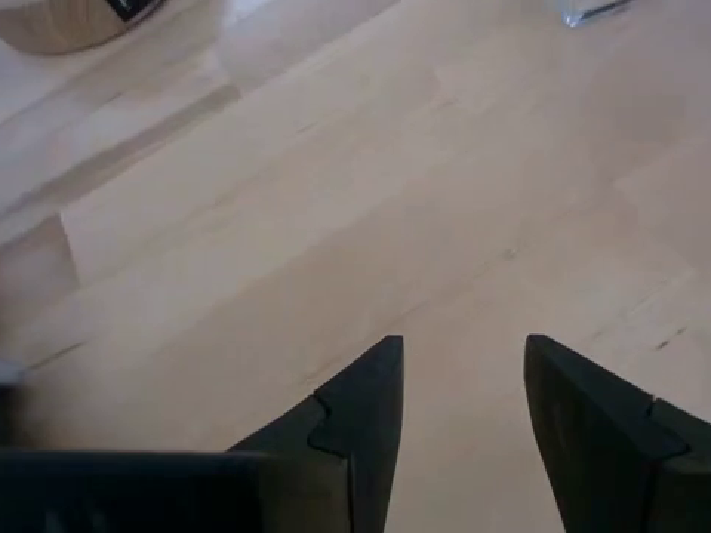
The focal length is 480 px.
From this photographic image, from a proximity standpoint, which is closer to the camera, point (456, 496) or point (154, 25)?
point (456, 496)

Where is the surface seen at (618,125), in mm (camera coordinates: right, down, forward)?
(107, -58, 186)

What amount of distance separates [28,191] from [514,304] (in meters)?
0.25

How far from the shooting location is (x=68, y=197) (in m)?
0.26

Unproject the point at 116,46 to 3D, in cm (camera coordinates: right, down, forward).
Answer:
(-13.5, -12.6, 28.9)

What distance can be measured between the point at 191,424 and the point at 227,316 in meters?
0.04

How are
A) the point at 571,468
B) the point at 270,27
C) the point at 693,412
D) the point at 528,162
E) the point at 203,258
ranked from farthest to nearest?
the point at 270,27 > the point at 203,258 > the point at 528,162 > the point at 693,412 > the point at 571,468

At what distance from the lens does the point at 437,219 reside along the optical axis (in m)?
0.19

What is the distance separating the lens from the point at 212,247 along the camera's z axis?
22.0 cm

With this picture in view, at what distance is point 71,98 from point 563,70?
10.23 inches

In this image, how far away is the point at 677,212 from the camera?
0.17m

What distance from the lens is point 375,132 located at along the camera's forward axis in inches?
8.55

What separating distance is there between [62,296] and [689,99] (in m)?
0.29

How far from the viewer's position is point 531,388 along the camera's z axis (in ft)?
0.31

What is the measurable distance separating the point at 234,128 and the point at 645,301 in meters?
0.20

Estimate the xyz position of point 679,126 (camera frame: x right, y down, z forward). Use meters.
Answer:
(0.129, -0.056, 0.178)

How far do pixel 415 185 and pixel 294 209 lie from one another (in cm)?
5.5

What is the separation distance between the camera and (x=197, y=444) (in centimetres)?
19.1

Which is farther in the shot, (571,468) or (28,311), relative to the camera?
(28,311)

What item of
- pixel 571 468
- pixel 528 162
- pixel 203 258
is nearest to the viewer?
pixel 571 468

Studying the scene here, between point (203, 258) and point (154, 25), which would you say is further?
point (154, 25)

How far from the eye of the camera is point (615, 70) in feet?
0.64

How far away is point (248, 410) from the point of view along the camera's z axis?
19.0cm
